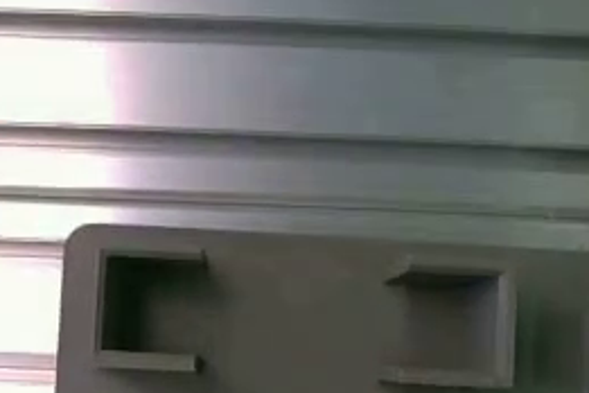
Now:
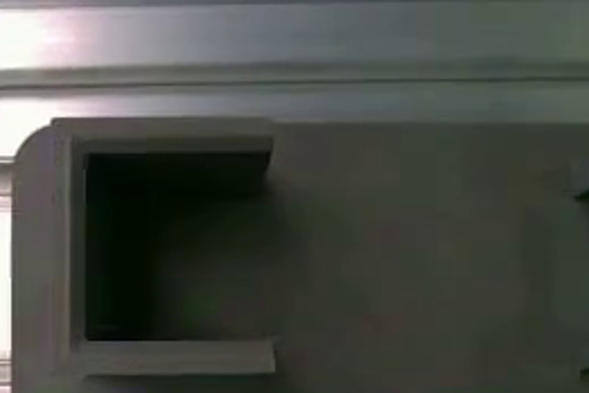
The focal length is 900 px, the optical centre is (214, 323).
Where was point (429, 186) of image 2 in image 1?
[300, 271]
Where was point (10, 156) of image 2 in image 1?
[63, 240]
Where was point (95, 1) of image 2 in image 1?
[126, 150]
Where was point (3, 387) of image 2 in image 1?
[49, 371]
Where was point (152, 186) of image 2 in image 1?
[142, 265]
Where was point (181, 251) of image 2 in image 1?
[157, 300]
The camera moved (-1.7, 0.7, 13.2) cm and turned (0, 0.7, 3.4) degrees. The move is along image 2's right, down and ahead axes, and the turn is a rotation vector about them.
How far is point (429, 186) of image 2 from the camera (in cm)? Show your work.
Match in image 1: (300, 271)
Lens distortion: small
Corrected for the turn = (300, 271) rotated by (0, -0.7, -3.4) degrees = (286, 266)
Disparity in x = 286 - 429 = -143 px
Pixels from centre = 286 - 214 = 72 px
Depth = (focal length * move right - pixels from centre * move ahead) / disparity = (900 * (-1.7) - 72 * 13.2) / (-143) = (-1530 - 950.4) / (-143) = -2480.4 / (-143) = 17.3 cm
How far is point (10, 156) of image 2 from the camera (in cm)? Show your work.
Match in image 1: (63, 240)
Lens distortion: small
Corrected for the turn = (63, 240) rotated by (0, -0.7, -3.4) degrees = (47, 249)
Disparity in y = 249 - 156 = 93 px
Pixels from centre = 249 - 323 = -74 px
Depth = (focal length * move down - pixels from centre * move ahead) / disparity = (900 * 0.7 - (-74) * 13.2) / 93 = (630 - (-976.8)) / 93 = 1606.8 / 93 = 17.3 cm
